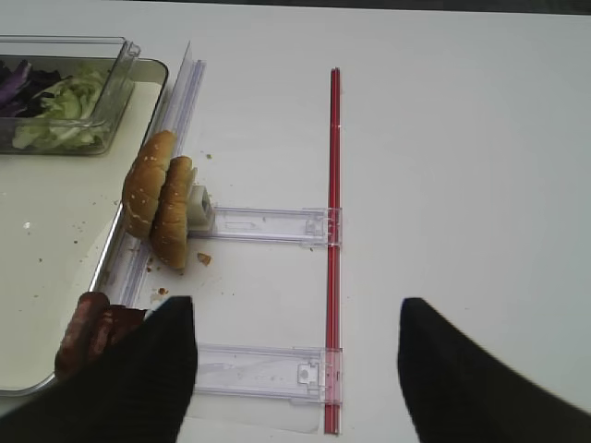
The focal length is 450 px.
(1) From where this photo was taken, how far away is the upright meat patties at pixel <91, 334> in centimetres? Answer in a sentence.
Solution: The upright meat patties at pixel <91, 334> is at a depth of 28.1 cm.
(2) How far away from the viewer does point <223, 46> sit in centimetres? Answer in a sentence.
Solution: Measured from the camera, point <223, 46> is 57.2 cm away.
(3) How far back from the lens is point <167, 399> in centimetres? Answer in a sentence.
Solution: From the viewpoint of this photo, point <167, 399> is 9.8 cm away.
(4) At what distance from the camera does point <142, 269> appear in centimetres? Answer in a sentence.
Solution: Point <142, 269> sits 37.9 cm from the camera.
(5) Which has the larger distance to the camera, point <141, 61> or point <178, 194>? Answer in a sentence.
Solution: Depth comparison of point <141, 61> and point <178, 194>: the farther is point <141, 61>.
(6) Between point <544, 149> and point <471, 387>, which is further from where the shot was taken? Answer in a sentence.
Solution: Between point <471, 387> and point <544, 149>, the more distant from the lens is point <544, 149>.
